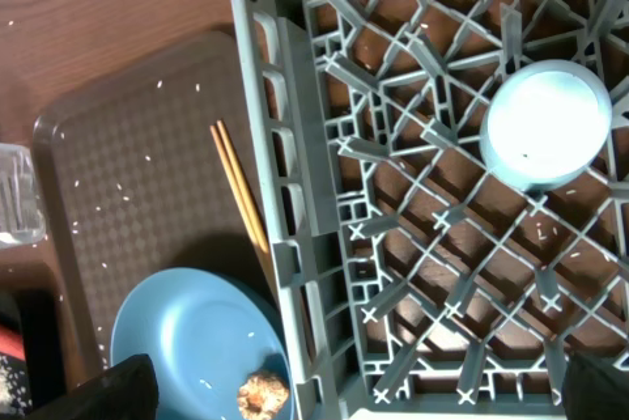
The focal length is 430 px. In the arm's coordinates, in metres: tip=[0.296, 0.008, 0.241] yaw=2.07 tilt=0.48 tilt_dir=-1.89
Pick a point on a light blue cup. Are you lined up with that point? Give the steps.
Light blue cup: at (545, 128)
Spot straight below the gripper: (473, 253)
Offset right in the image ≈ 0.043 m
Offset up in the image ≈ 0.077 m
Image right, in the arm's axes = (cos(yaw), sin(yaw)) = (cos(2.07), sin(2.07)) = (-0.479, 0.878)
Image up, in the arm's axes = (-sin(yaw), cos(yaw)) = (-0.878, -0.479)
Move = offset right * image right + offset up * image up = 0.043 * (-0.479, 0.878) + 0.077 * (-0.878, -0.479) = (-0.088, 0.001) m
New position = tip + move = (0.296, 0.008) + (-0.088, 0.001) = (0.208, 0.009) m
Distance to move = sqrt((-0.088)^2 + 0.001^2) = 0.088 m
Lined up (within 0.02 m)? 0.088 >= 0.02, so no
